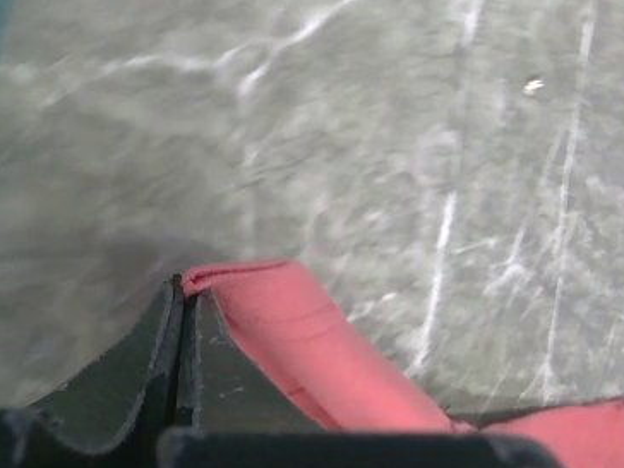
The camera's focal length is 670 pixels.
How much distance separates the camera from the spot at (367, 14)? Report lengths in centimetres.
Depth: 33.3 cm.

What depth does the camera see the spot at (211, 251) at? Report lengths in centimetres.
It's about 29.8 cm away.

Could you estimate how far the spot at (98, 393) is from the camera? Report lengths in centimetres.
Its depth is about 8.3 cm.

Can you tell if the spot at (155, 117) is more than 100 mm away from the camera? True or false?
true

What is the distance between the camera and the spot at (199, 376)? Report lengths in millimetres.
Roughly 91 mm.

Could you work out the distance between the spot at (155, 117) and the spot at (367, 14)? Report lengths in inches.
4.9 in

